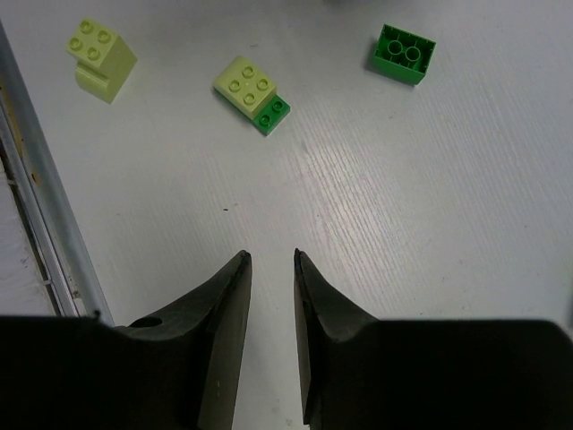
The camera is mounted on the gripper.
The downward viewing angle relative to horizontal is 85 degrees.
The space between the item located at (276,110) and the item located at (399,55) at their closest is 0.080 m.
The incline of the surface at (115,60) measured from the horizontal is 90 degrees.
